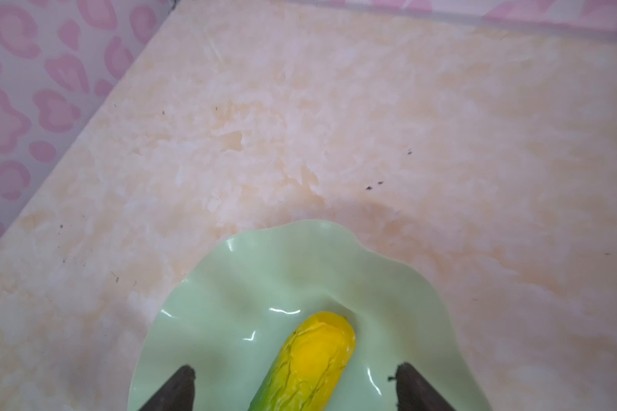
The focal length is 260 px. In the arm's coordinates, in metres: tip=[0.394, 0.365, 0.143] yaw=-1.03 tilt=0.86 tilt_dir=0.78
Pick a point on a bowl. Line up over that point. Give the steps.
Bowl: pixel (276, 274)
Where the gripper would land: (326, 358)
Offset right in the picture ≈ -0.039 m
Offset up in the picture ≈ 0.057 m
Picture right, in the arm's axes = (cos(yaw), sin(yaw)) = (cos(-1.03), sin(-1.03)) = (0.515, -0.857)
Picture up, in the arm's axes = (-sin(yaw), cos(yaw)) = (0.857, 0.515)
Move = offset right × picture right + offset up × picture up = -0.039 × (0.515, -0.857) + 0.057 × (0.857, 0.515) = (0.029, 0.063) m
Target = tip + move = (0.394, 0.365) + (0.029, 0.063) = (0.423, 0.428) m
Distance to move = √(0.029² + 0.063²) = 0.069 m
Lined up before the move (within 0.02 m)? 0.069 ≥ 0.02, so no
